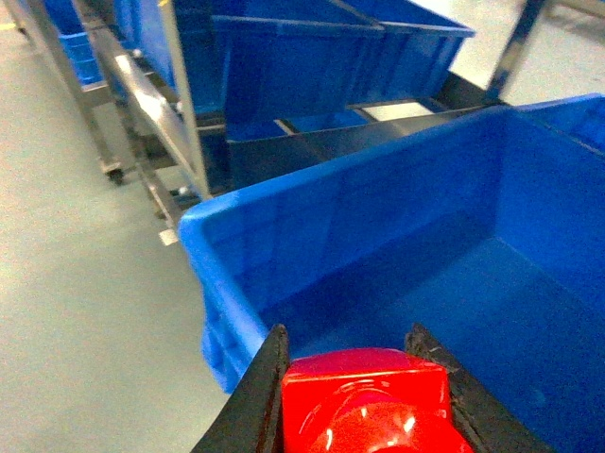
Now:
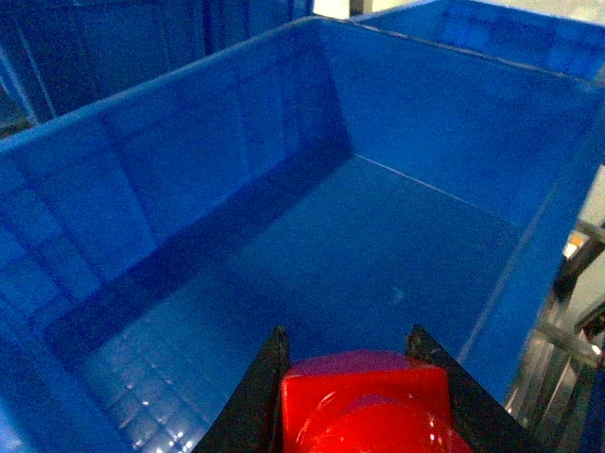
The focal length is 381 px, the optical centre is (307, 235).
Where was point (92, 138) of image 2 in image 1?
[329, 187]
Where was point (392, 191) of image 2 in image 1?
[533, 285]
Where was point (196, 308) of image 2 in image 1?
hidden
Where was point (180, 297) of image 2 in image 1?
[337, 340]
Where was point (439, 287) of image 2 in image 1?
[582, 402]
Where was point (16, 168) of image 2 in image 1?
[275, 204]
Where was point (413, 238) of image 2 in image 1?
[554, 341]
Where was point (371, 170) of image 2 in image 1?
[512, 258]
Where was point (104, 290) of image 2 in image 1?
[269, 312]
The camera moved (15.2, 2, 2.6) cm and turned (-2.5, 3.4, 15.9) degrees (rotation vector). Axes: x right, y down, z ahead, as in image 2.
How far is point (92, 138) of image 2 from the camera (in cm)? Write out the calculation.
Match in image 1: (329, 187)
Lens distortion: small
Without the rotation = (329, 187) rotated by (2.5, -3.4, -15.9) degrees = (290, 169)
Shift in x = 290 - 92 = 198 px
Pixels from centre = 290 - 307 = -17 px
Depth = (focal length * move right - pixels from centre * move ahead) / shift = (381 * 15.2 - (-17) * 2.6) / 198 = (5791.2 - (-44.2)) / 198 = 5835.4 / 198 = 29.5 cm
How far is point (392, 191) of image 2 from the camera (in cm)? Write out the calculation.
Match in image 1: (533, 285)
Lens distortion: small
Without the rotation = (533, 285) rotated by (2.5, -3.4, -15.9) degrees = (506, 209)
Shift in x = 506 - 392 = 114 px
Pixels from centre = 506 - 307 = 199 px
Depth = (focal length * move right - pixels from centre * move ahead) / shift = (381 * 15.2 - 199 * 2.6) / 114 = (5791.2 - 517.4) / 114 = 5273.8 / 114 = 46.3 cm
